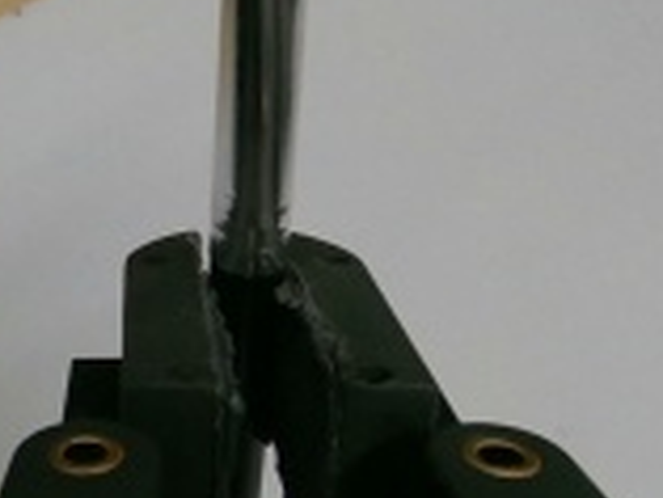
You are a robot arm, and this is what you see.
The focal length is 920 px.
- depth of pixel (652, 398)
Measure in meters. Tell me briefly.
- Seen from the camera, pixel (652, 398) lies at a depth of 0.261 meters.
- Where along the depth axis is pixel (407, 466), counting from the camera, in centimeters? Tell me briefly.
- Seen from the camera, pixel (407, 466) lies at a depth of 7.8 centimeters.
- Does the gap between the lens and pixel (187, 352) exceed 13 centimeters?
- No
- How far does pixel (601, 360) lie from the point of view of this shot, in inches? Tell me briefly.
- Along the camera's viewing axis, pixel (601, 360) is 10.4 inches out.
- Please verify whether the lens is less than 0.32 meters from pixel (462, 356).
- Yes
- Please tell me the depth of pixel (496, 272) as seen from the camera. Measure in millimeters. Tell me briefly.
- The range from the camera to pixel (496, 272) is 274 millimeters.
